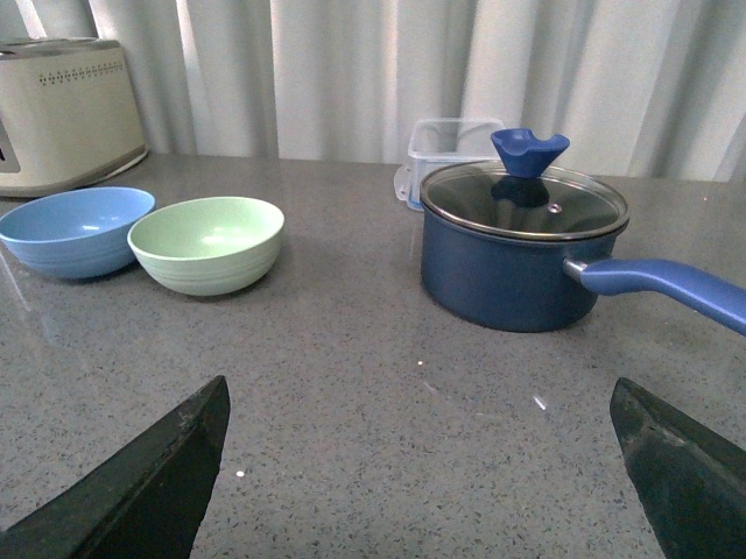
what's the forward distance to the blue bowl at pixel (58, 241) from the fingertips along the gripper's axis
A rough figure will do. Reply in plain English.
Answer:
Depth-wise, along the approach, the blue bowl at pixel (58, 241) lies in front of the fingers by 28 cm.
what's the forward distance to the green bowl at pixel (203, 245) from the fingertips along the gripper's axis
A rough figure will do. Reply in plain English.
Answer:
Depth-wise, along the approach, the green bowl at pixel (203, 245) lies in front of the fingers by 36 cm.
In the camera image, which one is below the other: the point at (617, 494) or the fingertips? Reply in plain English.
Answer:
In the camera image, the point at (617, 494) is below the fingertips.
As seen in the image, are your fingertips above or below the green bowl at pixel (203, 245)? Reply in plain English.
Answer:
The fingertips appear below the green bowl at pixel (203, 245) in the image.
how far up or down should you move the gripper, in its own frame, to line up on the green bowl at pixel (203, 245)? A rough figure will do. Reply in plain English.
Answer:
The up/down move of the end effector in its own frame that lines it up with the green bowl at pixel (203, 245) is 13 cm down.
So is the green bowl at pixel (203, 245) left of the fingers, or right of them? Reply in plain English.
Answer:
The green bowl at pixel (203, 245) lies to the gripper's left.
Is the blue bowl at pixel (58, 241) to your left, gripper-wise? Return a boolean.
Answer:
True
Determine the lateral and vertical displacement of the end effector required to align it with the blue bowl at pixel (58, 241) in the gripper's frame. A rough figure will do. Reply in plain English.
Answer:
Aligning the claw with the blue bowl at pixel (58, 241) in the end effector's frame takes 28 cm left and 9 cm down.
